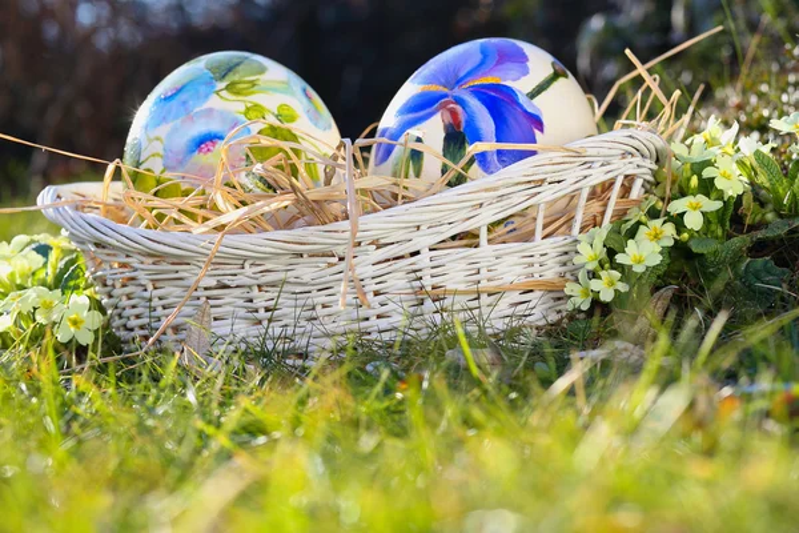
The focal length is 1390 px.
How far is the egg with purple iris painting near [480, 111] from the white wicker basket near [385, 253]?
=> 11.6 centimeters
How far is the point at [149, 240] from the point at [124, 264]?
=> 6.4 centimeters
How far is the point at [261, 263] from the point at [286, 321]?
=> 3.8 centimeters
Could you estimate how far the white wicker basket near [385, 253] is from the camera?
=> 77.3 centimeters
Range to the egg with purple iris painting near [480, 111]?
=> 82.9 centimeters
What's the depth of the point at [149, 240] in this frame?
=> 77.8 centimeters
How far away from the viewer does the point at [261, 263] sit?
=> 78.2 centimeters
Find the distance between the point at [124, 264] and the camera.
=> 83.6 centimeters
